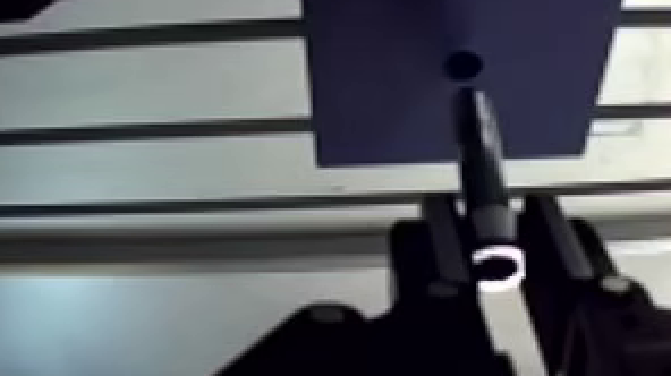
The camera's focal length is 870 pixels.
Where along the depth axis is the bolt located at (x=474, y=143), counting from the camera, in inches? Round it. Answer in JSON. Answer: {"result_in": 7}
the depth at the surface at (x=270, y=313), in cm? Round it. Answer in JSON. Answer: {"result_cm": 42}
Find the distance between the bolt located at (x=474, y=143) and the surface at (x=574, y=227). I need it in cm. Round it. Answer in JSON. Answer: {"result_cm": 3}
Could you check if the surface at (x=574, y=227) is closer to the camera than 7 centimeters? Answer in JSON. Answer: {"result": false}
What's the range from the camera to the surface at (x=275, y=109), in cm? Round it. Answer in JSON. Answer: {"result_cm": 32}
